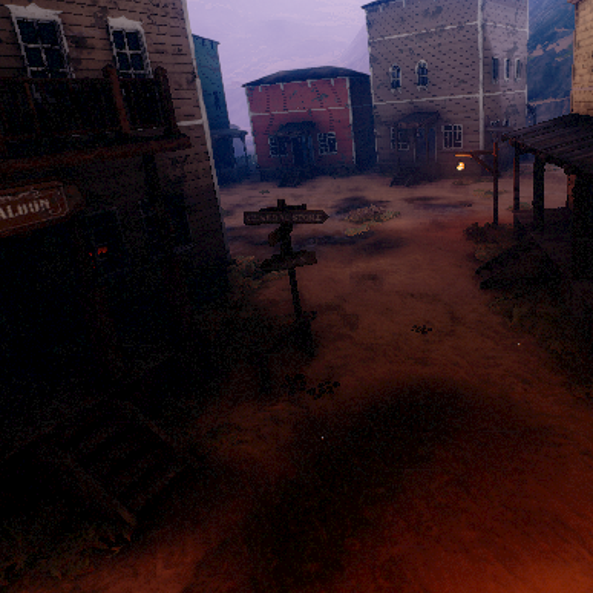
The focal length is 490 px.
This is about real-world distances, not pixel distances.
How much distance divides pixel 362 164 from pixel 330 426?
3153 centimetres

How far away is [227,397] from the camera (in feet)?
32.5

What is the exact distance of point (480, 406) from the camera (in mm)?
8257

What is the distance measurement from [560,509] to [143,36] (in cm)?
1261

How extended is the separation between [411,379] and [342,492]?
3.05m

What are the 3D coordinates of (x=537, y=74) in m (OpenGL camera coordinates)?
(25.88, 23.94, -47.75)

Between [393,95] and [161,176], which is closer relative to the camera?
[161,176]

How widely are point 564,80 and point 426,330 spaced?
154 ft

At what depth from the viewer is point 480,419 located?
7.96 m

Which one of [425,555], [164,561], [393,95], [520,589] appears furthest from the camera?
[393,95]

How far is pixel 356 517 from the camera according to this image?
662cm

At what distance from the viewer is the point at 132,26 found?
11.5 meters

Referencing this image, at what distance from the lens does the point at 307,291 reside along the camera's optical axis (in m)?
14.6

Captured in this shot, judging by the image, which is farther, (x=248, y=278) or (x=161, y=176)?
(x=248, y=278)

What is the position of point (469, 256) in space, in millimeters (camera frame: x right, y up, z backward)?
(5853, 1364, -15655)

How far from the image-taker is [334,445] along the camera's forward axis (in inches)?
316

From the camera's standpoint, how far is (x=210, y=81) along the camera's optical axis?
40812 mm

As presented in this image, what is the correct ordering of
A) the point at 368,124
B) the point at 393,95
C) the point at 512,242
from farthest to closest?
the point at 368,124
the point at 393,95
the point at 512,242

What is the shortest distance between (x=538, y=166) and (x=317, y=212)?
760 cm

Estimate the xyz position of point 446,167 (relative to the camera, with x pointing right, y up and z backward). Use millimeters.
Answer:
(10024, 8573, -30731)

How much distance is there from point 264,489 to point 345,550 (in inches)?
64.5

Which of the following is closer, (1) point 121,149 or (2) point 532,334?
(1) point 121,149

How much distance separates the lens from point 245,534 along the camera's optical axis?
6743 millimetres
